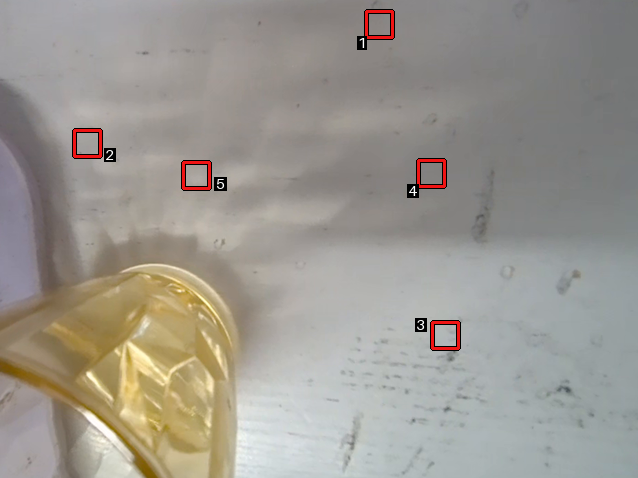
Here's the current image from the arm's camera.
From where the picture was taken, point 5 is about 5.9 in away.
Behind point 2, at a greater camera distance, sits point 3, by 0.9 in.
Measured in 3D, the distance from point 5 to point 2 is 1.5 in.
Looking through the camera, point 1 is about 5.9 in away.
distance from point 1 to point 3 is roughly 3.7 in
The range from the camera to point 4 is 6.2 in.
